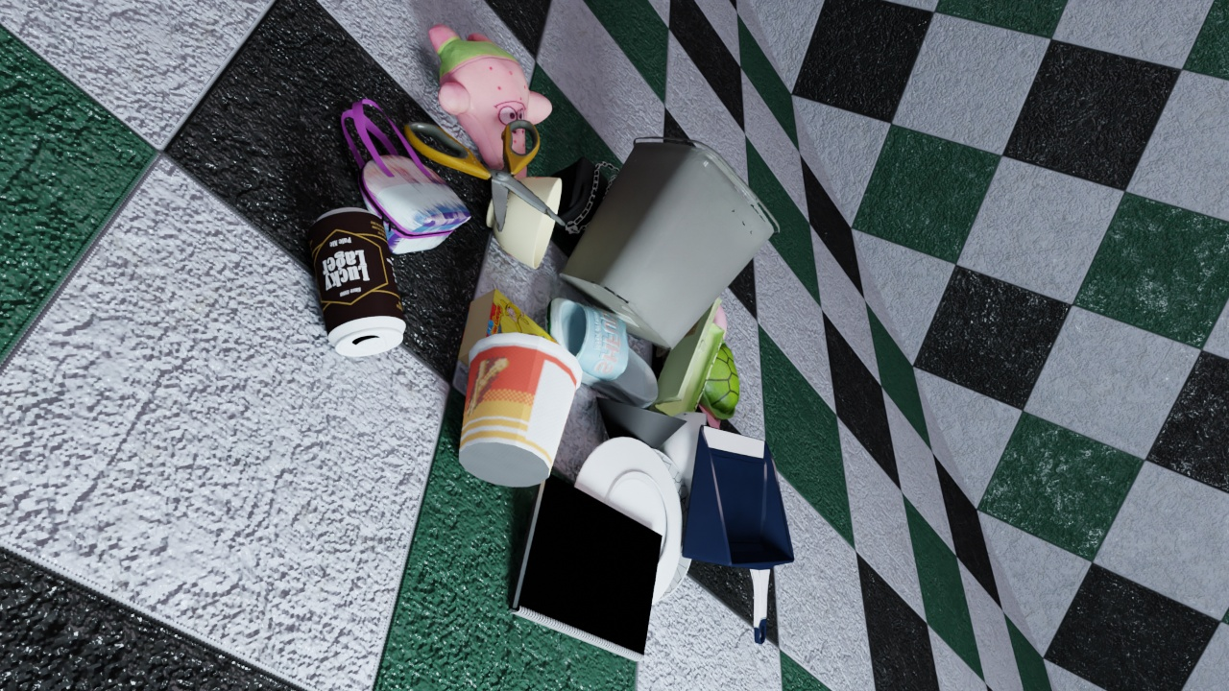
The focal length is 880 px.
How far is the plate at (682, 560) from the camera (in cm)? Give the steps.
Edges: (663, 450), (671, 593)
Actual size ≈ 18.0 cm
Size in the image = sqrt((671 - 663)^2 + (593 - 450)^2) = 143 px
Depth = focal length * actual size / size in the image = 880 * 18.0 / 143 = 110.8 cm
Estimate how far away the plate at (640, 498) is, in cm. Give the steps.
Edges: (599, 444), (685, 574)
Actual size ≈ 18.7 cm
Size in the image = sqrt((685 - 599)^2 + (574 - 444)^2) = 156 px
Depth = focal length * actual size / size in the image = 880 * 18.7 / 156 = 105.5 cm
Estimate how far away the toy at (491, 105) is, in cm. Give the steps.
Edges: (436, 25), (501, 168)
Actual size ≈ 20.6 cm
Size in the image = sqrt((501 - 436)^2 + (168 - 25)^2) = 157 px
Depth = focal length * actual size / size in the image = 880 * 20.6 / 157 = 115.5 cm
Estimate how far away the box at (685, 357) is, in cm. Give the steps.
Edges: (717, 298), (670, 415)
Actual size ≈ 18.7 cm
Size in the image = sqrt((717 - 670)^2 + (415 - 298)^2) = 126 px
Depth = focal length * actual size / size in the image = 880 * 18.7 / 126 = 130.6 cm
